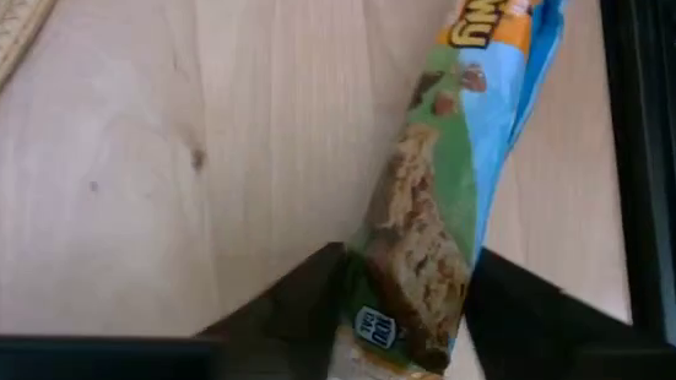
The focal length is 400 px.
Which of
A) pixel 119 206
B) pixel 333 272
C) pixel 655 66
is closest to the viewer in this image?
pixel 333 272

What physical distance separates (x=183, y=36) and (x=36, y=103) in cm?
4.2

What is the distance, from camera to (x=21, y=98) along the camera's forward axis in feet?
0.343

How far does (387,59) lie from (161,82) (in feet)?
0.238

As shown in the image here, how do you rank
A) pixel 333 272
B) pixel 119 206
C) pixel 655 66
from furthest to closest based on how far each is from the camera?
1. pixel 655 66
2. pixel 119 206
3. pixel 333 272

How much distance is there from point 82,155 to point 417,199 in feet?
0.293

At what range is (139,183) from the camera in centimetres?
11.1

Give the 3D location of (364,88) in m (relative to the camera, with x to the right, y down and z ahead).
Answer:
(0.009, -0.034, 0.133)

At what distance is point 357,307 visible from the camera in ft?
0.293

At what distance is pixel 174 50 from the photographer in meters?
0.116

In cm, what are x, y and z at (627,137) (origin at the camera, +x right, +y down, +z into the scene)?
(11.5, -2.1, 15.3)

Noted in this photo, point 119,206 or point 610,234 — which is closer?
point 119,206

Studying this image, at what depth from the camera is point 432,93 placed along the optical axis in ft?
0.313

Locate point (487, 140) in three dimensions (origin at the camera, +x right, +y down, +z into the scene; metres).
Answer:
(0.035, -0.012, 0.091)

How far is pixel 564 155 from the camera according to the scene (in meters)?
0.152

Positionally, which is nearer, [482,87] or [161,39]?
[482,87]

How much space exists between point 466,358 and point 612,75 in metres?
0.127

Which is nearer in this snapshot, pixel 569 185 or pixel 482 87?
pixel 482 87

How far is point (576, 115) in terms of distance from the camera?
0.154 m

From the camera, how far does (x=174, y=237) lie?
0.371ft

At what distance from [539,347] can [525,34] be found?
74mm

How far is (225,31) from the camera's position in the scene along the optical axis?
0.121 metres

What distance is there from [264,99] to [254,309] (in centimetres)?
7.4
